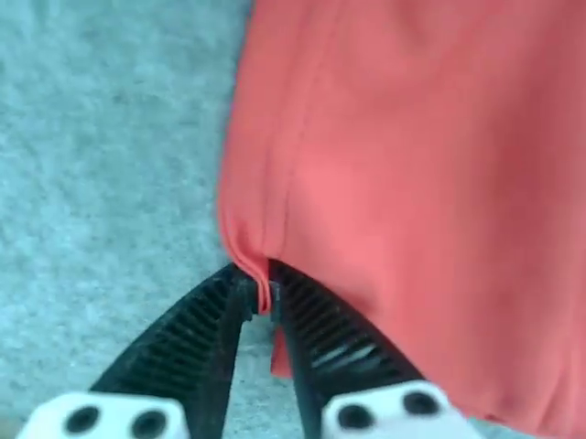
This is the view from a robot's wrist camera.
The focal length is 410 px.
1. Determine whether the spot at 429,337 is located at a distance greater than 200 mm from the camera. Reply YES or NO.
NO
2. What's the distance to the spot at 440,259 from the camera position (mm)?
111 mm
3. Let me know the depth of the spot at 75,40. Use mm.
91 mm
